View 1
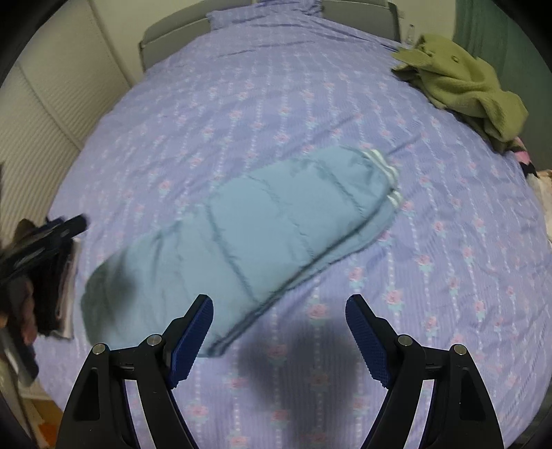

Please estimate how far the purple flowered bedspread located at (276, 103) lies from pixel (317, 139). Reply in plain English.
The direct distance between the purple flowered bedspread located at (276, 103) and pixel (317, 139) works out to 14.9 cm.

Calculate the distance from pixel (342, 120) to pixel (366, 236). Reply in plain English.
The direct distance between pixel (342, 120) and pixel (366, 236) works out to 24.8 cm.

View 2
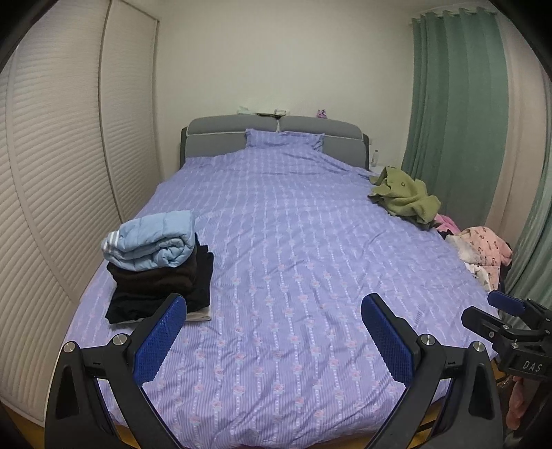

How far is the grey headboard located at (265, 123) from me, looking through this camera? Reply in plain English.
The depth at the grey headboard located at (265, 123) is 183.6 cm.

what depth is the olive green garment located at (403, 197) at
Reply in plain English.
The olive green garment located at (403, 197) lies at roughly 106.9 cm from the camera.

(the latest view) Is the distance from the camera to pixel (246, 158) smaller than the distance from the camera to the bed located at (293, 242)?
no

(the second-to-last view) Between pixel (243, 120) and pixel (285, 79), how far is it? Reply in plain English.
The estimated distance from pixel (243, 120) to pixel (285, 79) is 20.6 cm.

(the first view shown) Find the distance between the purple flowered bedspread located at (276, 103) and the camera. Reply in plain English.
The purple flowered bedspread located at (276, 103) sits 39.7 cm from the camera.

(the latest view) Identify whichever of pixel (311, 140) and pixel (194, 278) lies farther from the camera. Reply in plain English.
Of pixel (311, 140) and pixel (194, 278), the more distant from the viewpoint is pixel (311, 140).

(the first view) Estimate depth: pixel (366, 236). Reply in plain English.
The distance from the camera to pixel (366, 236) is 26.6 cm.

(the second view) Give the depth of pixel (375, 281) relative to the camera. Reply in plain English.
The z-distance from the camera to pixel (375, 281) is 67.4 cm.

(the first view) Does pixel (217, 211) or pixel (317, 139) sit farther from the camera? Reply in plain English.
Of the two, pixel (217, 211) and pixel (317, 139), the farther is pixel (317, 139).

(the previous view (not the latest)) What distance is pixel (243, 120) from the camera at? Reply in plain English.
The depth at pixel (243, 120) is 38.8 cm.

